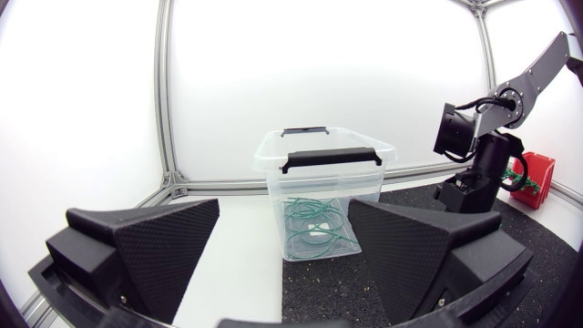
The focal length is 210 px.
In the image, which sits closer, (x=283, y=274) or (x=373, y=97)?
(x=283, y=274)

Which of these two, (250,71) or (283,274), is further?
(250,71)

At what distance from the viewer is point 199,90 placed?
0.590 m

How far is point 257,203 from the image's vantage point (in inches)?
21.20

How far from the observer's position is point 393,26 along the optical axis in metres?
0.541

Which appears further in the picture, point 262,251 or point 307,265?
point 262,251

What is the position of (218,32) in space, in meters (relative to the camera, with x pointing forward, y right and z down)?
(0.553, -0.204, -0.366)

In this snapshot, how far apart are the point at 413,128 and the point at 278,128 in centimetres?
46.3

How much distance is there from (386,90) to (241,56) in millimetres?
466

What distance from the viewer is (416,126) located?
60.7 centimetres

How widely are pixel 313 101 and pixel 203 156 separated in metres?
0.385

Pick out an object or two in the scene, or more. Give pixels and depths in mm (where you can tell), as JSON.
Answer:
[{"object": "red box", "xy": [534, 173]}, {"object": "bin", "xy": [324, 173], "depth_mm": 243}]

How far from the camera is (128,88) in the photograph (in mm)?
420

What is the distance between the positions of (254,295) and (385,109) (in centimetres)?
61.6

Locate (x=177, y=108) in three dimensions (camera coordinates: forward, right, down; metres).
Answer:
(0.600, -0.344, -0.129)

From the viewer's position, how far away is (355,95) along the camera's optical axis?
0.591 m

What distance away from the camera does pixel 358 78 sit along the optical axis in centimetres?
58.2

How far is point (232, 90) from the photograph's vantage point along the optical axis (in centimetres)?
59.1
